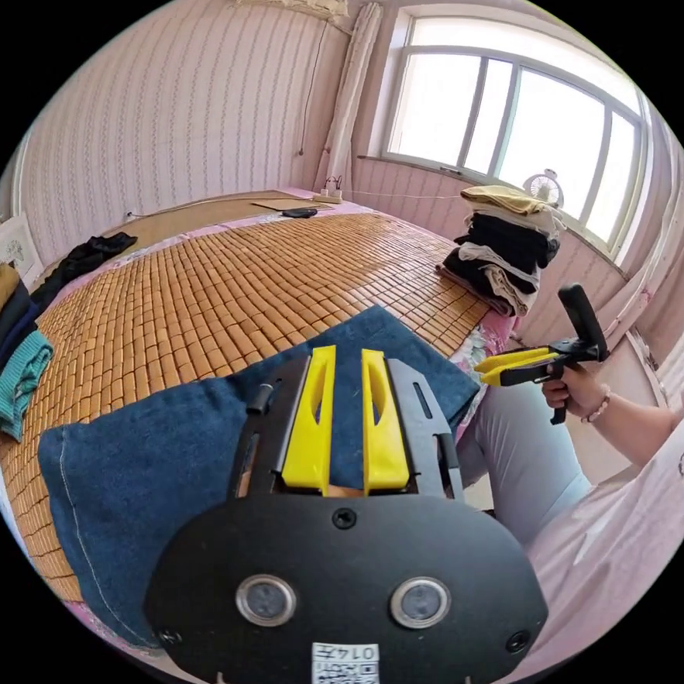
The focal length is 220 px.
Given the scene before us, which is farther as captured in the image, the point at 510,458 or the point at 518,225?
the point at 518,225

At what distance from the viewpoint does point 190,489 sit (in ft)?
0.53

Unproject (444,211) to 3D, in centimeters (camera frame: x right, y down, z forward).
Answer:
(79.1, -103.0, 142.5)

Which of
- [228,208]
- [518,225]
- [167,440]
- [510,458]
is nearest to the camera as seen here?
[167,440]

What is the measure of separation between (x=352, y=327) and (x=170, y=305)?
406 mm

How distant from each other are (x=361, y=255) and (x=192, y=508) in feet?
2.35

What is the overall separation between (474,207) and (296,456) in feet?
2.54

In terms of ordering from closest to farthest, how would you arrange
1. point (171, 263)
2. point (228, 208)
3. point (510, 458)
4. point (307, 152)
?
point (510, 458)
point (171, 263)
point (228, 208)
point (307, 152)

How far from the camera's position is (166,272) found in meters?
0.50

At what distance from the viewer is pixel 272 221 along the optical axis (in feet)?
2.85

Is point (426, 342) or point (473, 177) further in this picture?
point (473, 177)

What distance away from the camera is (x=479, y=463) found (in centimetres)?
43.5

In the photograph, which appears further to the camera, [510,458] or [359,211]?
[359,211]

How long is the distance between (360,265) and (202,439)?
56.9 cm

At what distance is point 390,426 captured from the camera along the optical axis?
0.08 metres

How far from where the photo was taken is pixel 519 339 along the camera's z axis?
55.01 inches

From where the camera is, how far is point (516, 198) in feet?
1.38

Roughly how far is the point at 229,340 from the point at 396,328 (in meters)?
0.29

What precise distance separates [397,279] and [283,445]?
56.9 cm

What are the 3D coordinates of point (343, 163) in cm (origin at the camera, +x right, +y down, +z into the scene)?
(-0.5, -169.7, 168.0)

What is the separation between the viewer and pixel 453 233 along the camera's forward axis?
56.87 inches

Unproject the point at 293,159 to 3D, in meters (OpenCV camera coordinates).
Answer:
(-0.482, -1.751, 1.651)

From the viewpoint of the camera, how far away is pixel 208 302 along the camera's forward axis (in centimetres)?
41.9
